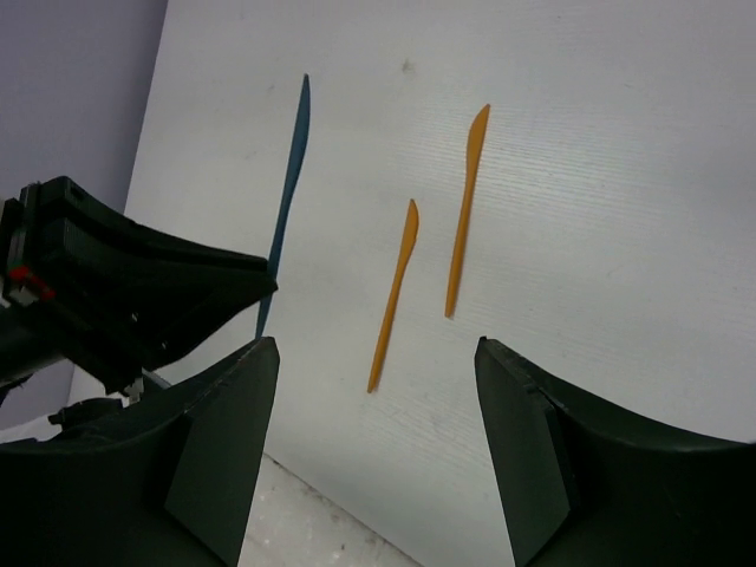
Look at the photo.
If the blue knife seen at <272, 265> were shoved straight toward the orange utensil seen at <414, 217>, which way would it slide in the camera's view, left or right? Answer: Right
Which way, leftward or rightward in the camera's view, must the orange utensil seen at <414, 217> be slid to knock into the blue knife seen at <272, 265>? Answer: Leftward
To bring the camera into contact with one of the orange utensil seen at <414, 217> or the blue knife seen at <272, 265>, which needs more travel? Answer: The orange utensil
